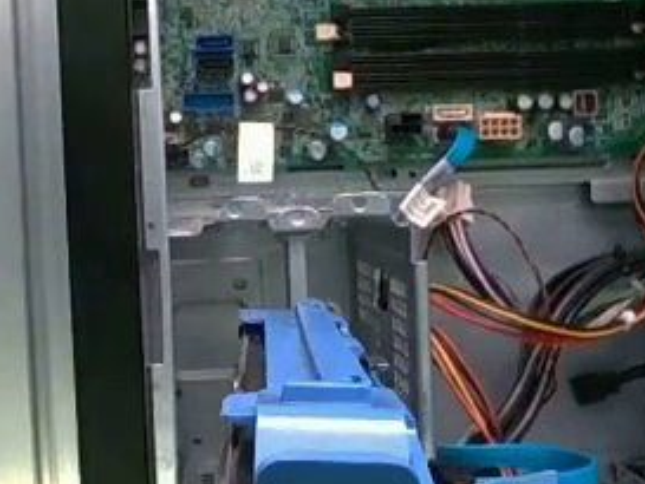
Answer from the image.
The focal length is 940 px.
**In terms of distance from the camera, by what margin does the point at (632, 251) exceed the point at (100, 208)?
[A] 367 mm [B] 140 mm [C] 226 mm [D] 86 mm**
B

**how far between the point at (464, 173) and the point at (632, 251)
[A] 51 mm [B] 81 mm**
B

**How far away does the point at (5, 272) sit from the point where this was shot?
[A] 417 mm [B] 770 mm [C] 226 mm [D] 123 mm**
A

